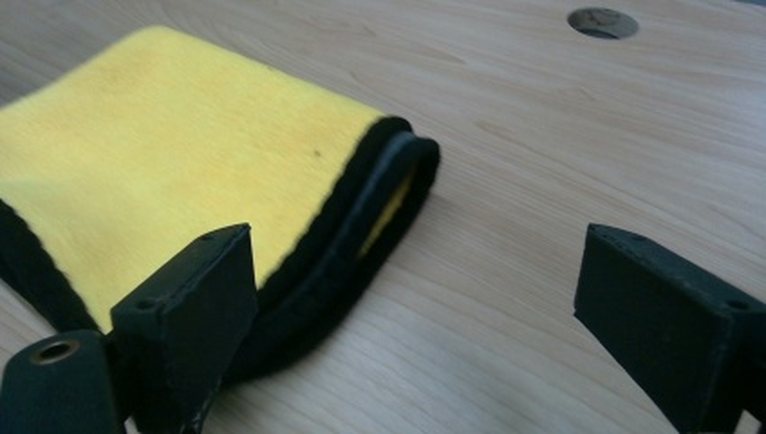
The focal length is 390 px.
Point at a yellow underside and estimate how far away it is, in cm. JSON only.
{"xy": [176, 143], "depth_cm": 18.5}
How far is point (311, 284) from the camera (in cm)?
14.2
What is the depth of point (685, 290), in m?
0.066
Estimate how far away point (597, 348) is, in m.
0.142
